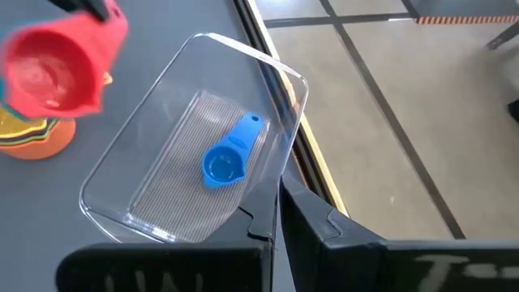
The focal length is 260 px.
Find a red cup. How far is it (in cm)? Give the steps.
Position in the image: (60, 55)
Endpoints: (53, 21), (84, 115)
Apparent span = √((84 - 53)² + (115 - 21)²) = 99 px
Real span ≈ 6.2 cm
Depth = focal length × real span / apparent span = 260 × 6.2 / 99 = 16.3 cm
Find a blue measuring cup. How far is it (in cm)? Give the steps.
Position in the image: (225, 157)
Endpoints: (214, 144), (248, 156)
Apparent span = √((248 - 214)² + (156 - 144)²) = 36 px
Real span ≈ 4.4 cm
Depth = focal length × real span / apparent span = 260 × 4.4 / 36 = 31.8 cm
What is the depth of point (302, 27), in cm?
159.9
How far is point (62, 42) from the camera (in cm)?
17.1
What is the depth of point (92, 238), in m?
0.274
